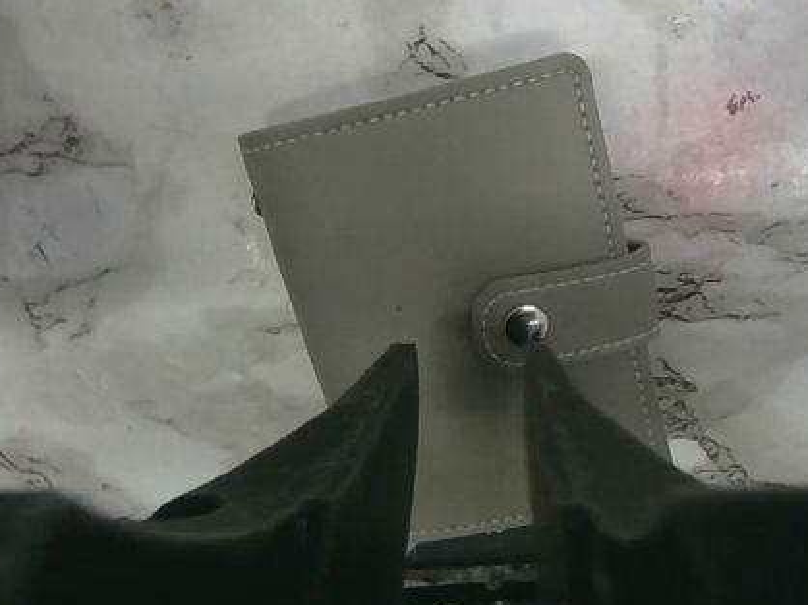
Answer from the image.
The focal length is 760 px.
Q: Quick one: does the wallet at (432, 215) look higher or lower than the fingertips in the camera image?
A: higher
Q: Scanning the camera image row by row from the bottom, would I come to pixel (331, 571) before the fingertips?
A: yes
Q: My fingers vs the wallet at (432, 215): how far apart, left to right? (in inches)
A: 0.4 in to the left
